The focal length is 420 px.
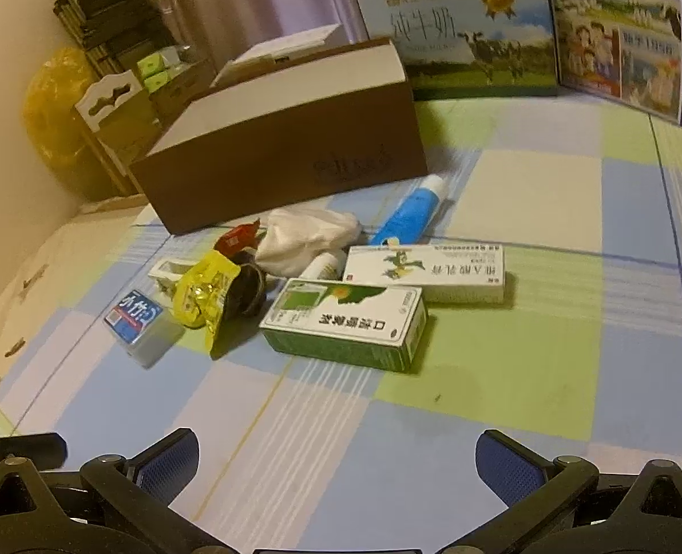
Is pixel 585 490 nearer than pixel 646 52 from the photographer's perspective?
Yes

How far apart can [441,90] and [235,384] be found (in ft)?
1.777

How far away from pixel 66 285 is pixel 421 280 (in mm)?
1301

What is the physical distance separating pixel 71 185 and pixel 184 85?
2.462 feet

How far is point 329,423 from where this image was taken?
0.281 metres

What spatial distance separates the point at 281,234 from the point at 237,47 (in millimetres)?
1761

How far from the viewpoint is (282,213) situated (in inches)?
15.36

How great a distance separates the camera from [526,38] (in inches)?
20.04

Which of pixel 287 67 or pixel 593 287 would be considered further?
pixel 287 67

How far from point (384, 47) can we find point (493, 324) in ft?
1.590

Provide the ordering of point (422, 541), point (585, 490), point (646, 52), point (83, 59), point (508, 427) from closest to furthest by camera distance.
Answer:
point (585, 490) < point (422, 541) < point (508, 427) < point (646, 52) < point (83, 59)

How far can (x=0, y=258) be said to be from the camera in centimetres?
138.2

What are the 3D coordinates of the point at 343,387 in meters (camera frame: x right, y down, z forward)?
(0.002, 0.079, 0.300)

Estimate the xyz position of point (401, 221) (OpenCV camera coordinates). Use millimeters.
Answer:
(57, -53, 402)

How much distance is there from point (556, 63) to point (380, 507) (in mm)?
651

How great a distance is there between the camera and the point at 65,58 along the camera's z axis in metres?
1.338

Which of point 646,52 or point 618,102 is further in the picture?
point 618,102

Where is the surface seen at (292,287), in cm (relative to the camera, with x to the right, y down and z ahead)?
(-4.0, 0.8, 35.1)

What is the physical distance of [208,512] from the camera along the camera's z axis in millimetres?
249

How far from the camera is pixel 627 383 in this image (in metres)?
0.234

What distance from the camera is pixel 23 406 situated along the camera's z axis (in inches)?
15.23

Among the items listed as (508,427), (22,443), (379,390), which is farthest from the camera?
(379,390)

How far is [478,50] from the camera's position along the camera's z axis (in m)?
0.552
